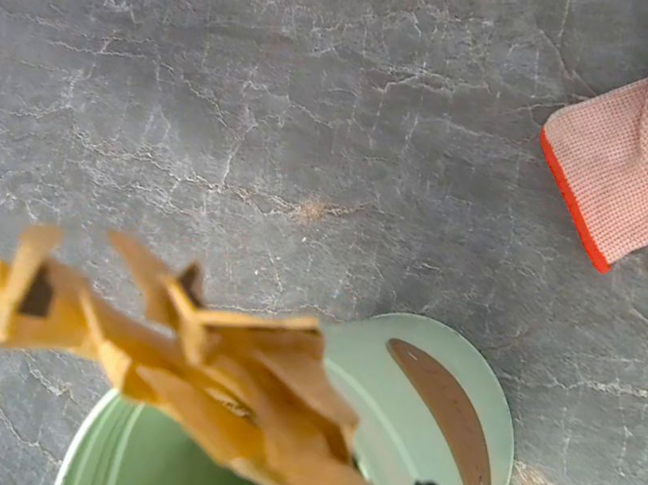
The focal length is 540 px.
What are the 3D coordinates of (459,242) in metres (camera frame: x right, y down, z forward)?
(0.067, -0.001, 0.262)

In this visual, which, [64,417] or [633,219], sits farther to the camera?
[64,417]

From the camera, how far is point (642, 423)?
224 millimetres

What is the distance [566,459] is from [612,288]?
7.3 centimetres

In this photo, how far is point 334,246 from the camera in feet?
0.953

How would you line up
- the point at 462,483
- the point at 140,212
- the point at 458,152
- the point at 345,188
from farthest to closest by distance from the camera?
the point at 140,212 → the point at 345,188 → the point at 458,152 → the point at 462,483

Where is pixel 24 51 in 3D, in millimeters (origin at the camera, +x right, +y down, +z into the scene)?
(-221, -134, 412)

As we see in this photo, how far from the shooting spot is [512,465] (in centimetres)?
24.6

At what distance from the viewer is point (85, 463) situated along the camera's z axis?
15.6 centimetres

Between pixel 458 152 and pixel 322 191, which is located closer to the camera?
pixel 458 152

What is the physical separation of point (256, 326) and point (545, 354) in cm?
20.4

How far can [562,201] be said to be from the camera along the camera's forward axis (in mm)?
243

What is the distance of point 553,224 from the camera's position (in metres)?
0.244

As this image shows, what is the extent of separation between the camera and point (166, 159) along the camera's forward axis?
345mm

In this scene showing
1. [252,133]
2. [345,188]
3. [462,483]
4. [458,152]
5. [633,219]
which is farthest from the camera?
[252,133]

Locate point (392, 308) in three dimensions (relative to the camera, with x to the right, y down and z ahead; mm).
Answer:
(36, 30, 275)

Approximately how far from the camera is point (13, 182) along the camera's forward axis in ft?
1.330

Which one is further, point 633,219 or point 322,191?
point 322,191

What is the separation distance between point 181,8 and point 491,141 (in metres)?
0.217

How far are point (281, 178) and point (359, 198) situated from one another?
1.94 inches

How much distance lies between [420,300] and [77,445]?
0.166 m

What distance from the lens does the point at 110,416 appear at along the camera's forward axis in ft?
0.510

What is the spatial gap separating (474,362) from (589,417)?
53 mm
